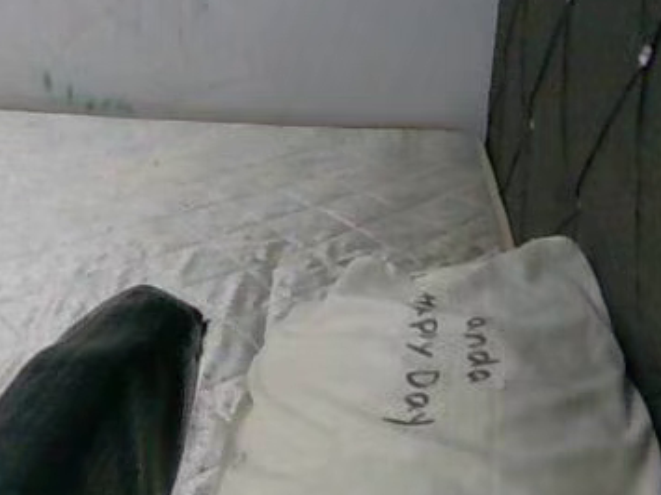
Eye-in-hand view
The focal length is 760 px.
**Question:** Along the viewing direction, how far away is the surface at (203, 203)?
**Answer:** ~113 cm.

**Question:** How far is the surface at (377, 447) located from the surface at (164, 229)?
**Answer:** ~67 cm.

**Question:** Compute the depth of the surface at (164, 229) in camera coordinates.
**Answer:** ~105 cm.

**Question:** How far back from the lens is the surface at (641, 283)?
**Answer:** ~53 cm.

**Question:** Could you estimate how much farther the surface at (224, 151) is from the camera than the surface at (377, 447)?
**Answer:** ~86 cm.

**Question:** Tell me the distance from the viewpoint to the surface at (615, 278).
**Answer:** ~58 cm.

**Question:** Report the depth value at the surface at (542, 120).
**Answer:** ~88 cm.

